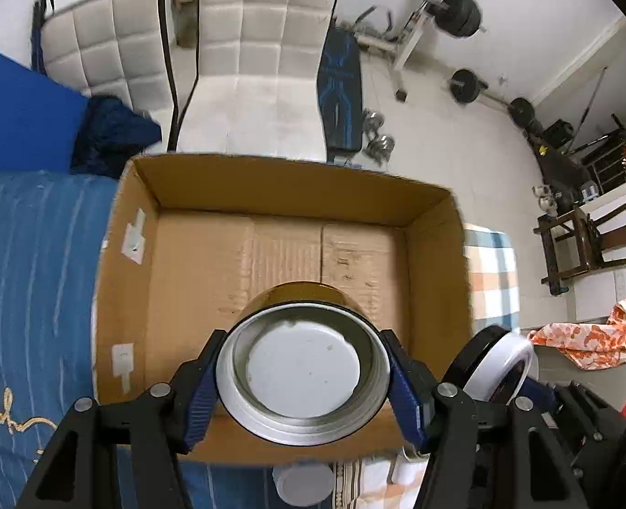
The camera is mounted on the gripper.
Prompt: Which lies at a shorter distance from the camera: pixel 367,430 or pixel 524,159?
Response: Pixel 367,430

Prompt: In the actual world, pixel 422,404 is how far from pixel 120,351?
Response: 0.241 m

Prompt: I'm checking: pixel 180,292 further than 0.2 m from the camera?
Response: Yes

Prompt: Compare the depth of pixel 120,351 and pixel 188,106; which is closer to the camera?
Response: Pixel 120,351

